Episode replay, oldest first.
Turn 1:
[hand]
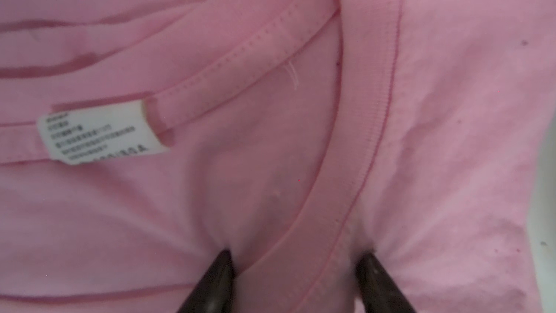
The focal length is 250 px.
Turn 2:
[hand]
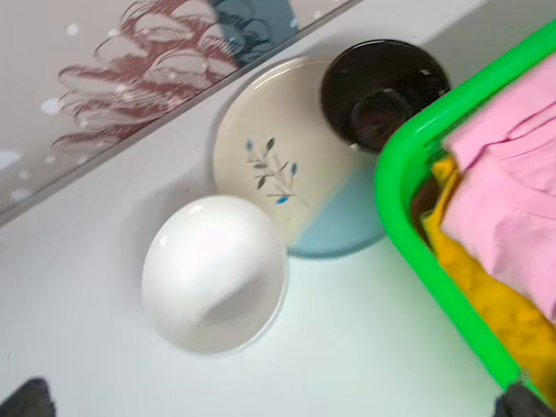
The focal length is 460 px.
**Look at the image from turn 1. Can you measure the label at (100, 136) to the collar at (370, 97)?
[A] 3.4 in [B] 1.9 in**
[A] 3.4 in

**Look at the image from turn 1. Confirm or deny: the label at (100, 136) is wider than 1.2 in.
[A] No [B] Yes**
[A] No

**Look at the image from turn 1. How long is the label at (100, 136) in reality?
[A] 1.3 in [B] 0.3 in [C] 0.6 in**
[A] 1.3 in

